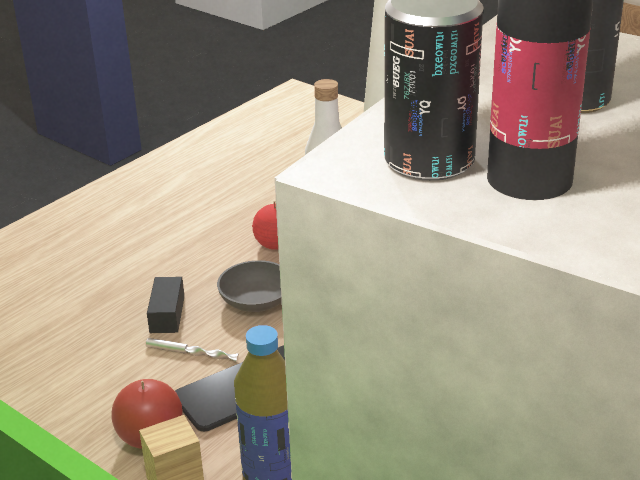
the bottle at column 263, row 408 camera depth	1.04 meters
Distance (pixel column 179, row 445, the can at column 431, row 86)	0.51 meters
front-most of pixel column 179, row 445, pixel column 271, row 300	pixel column 179, row 445
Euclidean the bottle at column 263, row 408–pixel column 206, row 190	0.64 meters
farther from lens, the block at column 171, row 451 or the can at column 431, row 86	the block
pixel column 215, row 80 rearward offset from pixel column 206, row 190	2.07 meters
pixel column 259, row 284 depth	1.42 meters
